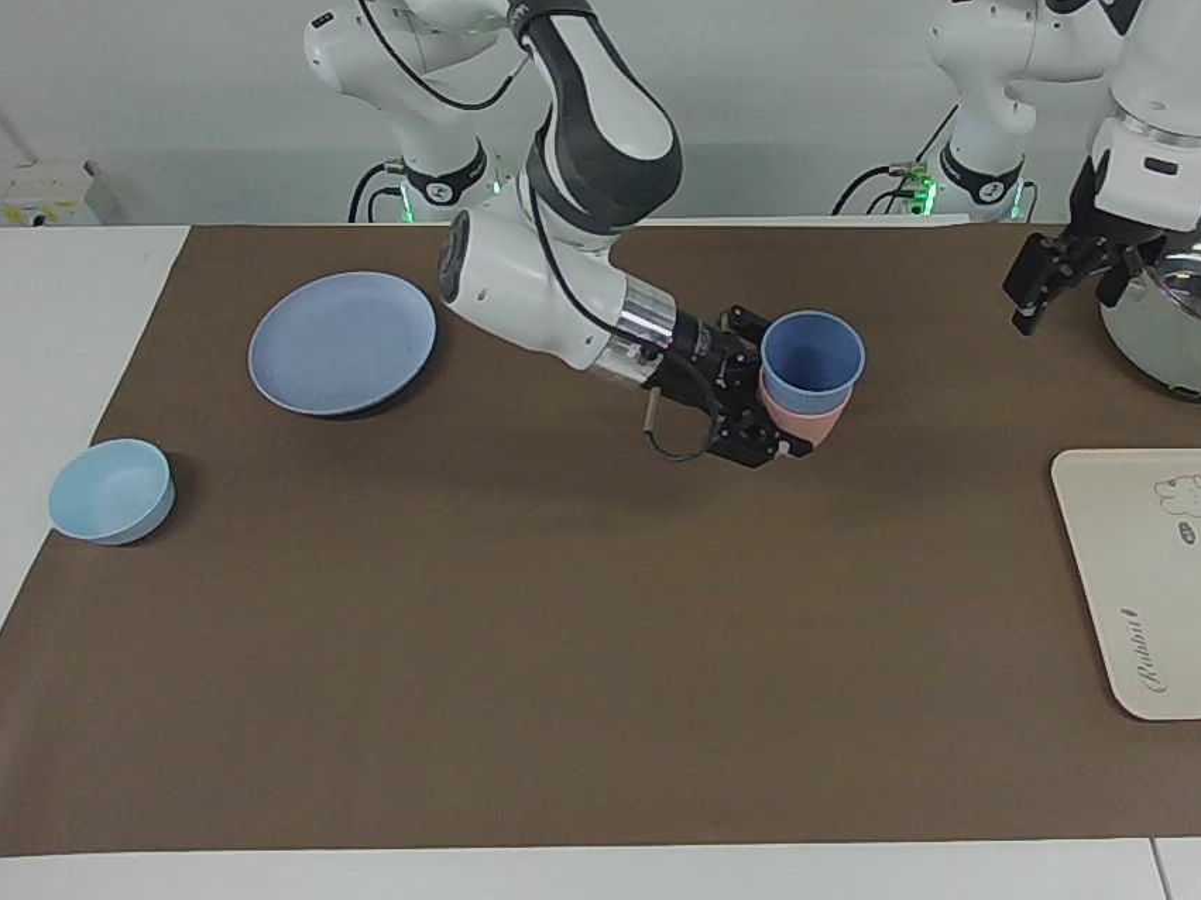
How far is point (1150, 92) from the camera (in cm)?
56.2
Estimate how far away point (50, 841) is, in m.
0.77
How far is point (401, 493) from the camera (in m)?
0.99
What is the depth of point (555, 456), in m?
1.02
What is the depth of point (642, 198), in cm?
63.2
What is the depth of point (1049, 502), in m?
0.98
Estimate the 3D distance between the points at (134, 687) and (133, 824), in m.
0.13
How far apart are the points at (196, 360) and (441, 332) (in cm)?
30.2
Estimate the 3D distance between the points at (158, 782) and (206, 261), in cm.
68.6
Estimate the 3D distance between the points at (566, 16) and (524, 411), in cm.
52.6
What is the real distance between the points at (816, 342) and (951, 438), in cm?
35.8
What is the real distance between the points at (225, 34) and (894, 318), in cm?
139.7
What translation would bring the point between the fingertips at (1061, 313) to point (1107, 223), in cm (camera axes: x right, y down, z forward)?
-1.3, -5.6, -11.7
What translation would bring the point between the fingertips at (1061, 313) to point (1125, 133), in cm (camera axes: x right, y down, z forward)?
-2.7, -10.5, -17.5
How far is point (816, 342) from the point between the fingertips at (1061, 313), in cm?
21.5
